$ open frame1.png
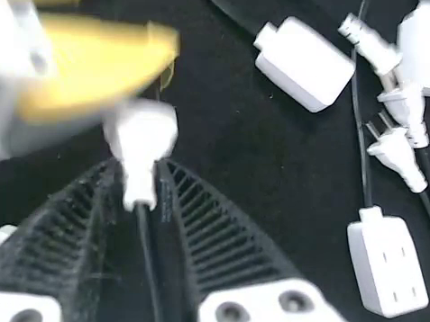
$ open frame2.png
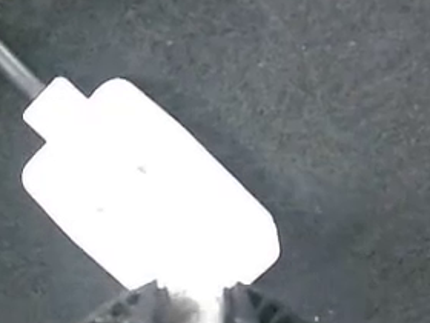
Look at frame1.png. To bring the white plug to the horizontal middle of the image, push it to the left.
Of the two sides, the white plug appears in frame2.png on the left.
